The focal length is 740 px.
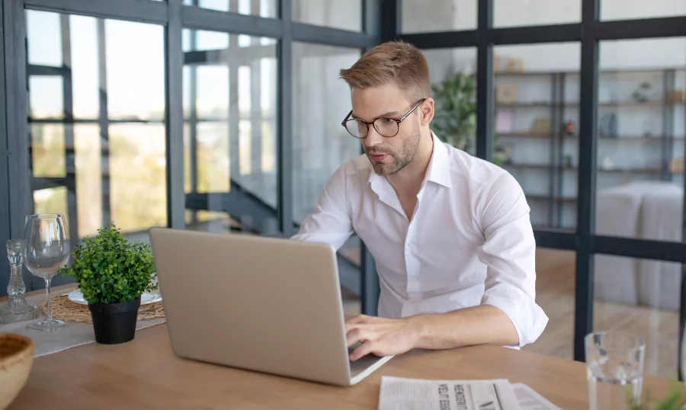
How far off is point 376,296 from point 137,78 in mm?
1720

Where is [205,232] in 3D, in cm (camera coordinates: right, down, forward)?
(-27, 5, 143)

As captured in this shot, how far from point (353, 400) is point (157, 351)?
1.70ft

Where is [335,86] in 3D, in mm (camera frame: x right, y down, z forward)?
(-35, -576, 3582)

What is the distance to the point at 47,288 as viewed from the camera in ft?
5.91

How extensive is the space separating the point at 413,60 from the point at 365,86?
0.21 m

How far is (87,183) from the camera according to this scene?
2572 mm

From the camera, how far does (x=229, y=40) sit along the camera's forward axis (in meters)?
3.04

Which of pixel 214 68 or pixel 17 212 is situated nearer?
pixel 17 212

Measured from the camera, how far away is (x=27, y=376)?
129 centimetres

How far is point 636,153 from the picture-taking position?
3.16m

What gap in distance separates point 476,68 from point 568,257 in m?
0.98

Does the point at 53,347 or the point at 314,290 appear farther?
the point at 53,347

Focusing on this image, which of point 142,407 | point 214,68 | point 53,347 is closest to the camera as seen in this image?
point 142,407

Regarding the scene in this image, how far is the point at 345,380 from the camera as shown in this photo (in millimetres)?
1374

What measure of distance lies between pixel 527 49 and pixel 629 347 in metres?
2.48

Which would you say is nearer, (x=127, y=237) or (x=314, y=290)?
(x=314, y=290)

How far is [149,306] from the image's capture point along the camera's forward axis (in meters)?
1.95

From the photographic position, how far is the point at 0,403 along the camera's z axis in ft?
4.00

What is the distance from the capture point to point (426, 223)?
7.49 ft

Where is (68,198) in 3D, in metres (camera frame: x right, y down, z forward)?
(-0.93, -0.02, 2.51)

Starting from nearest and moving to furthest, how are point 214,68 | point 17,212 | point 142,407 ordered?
1. point 142,407
2. point 17,212
3. point 214,68

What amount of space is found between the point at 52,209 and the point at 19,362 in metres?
1.30
